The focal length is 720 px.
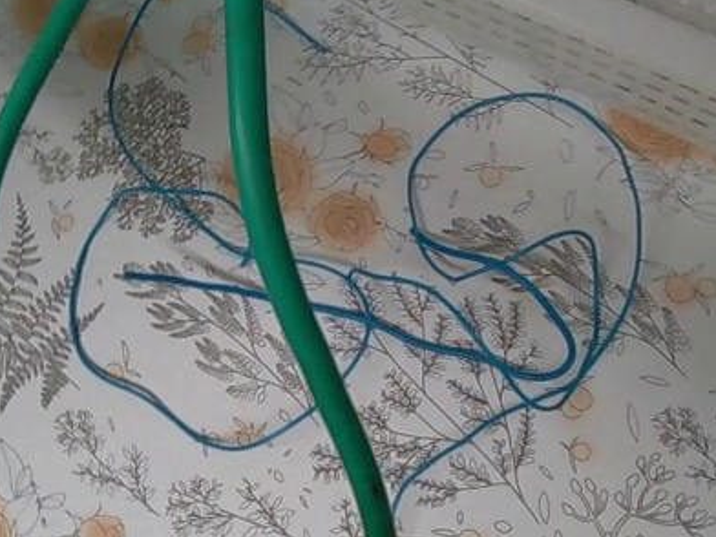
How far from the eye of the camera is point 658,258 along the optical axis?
0.285m

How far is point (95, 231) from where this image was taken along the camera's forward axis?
318mm

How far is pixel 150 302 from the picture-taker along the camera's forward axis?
306 millimetres

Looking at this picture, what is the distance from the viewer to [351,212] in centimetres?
30.7

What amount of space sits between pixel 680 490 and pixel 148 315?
8.80 inches

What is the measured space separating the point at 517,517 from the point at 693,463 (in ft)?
0.228

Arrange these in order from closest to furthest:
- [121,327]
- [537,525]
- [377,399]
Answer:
[537,525] < [377,399] < [121,327]

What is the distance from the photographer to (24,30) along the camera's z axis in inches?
13.91

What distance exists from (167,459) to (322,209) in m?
0.122

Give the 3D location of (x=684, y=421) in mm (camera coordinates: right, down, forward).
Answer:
(125, 58, 266)

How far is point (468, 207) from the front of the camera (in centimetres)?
30.1

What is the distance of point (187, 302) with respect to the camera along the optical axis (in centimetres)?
30.4

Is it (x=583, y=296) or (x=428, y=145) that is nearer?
(x=583, y=296)

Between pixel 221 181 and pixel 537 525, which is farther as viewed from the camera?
pixel 221 181

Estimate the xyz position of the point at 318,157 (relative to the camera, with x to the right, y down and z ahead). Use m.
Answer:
(-0.017, -0.048, 0.316)

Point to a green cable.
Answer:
(267, 232)

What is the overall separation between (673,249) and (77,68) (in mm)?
280

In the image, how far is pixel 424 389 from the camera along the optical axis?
282mm
